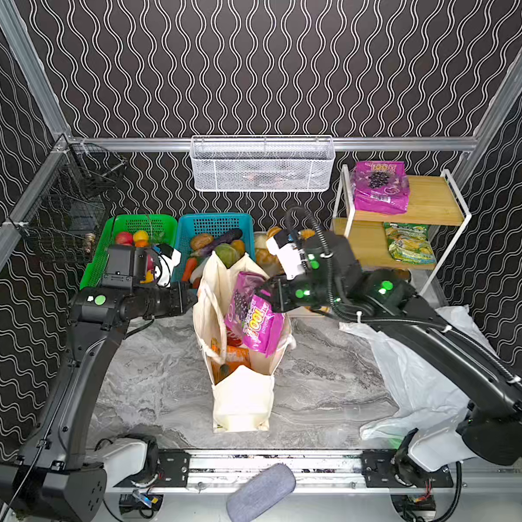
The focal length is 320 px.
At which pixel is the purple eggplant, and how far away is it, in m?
(235, 234), 1.160 m
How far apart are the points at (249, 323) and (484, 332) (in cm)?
71.8
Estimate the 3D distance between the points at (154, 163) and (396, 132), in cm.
74.1
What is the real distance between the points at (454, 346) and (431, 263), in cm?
58.3
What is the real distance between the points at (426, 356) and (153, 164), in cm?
93.2
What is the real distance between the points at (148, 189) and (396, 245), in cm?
82.1
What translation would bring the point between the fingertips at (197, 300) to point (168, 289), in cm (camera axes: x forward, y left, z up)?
-9.0, 4.1, 2.7
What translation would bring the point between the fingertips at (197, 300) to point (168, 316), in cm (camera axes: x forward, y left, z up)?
-9.1, 4.1, -2.4
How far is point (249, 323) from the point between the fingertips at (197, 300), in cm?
13.4
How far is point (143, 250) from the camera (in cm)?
56.1
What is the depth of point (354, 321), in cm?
46.7
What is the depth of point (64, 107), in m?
0.884
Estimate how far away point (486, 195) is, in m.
0.936
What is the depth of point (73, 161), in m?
0.943
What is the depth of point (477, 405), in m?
0.441
